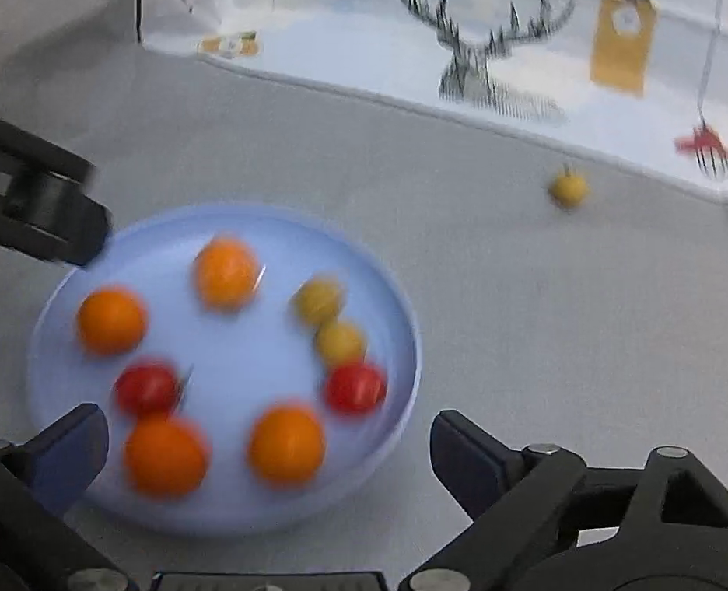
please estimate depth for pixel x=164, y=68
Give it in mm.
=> 490 mm
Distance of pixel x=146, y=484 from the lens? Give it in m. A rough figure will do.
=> 0.23 m
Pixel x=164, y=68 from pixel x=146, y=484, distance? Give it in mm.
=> 405 mm
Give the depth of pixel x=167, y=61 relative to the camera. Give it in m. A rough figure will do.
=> 0.50 m
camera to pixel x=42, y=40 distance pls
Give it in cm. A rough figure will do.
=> 35 cm
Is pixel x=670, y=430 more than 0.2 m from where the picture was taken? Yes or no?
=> Yes
